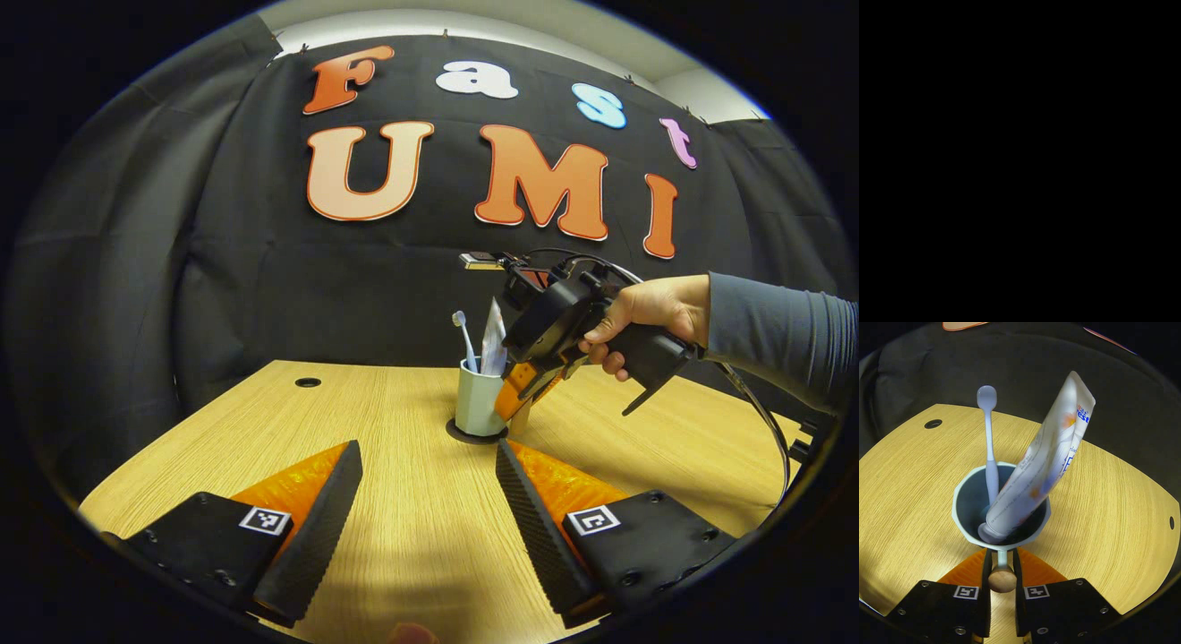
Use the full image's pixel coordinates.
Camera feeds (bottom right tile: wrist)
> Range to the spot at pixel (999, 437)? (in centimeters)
33.0 cm
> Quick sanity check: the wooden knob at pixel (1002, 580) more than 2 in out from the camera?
Yep
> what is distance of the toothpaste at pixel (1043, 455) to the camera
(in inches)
3.7 in
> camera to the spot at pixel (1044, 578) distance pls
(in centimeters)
7.8 cm
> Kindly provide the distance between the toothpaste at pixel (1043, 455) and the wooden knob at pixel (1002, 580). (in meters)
0.103 m
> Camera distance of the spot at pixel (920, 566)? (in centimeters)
13.8 cm
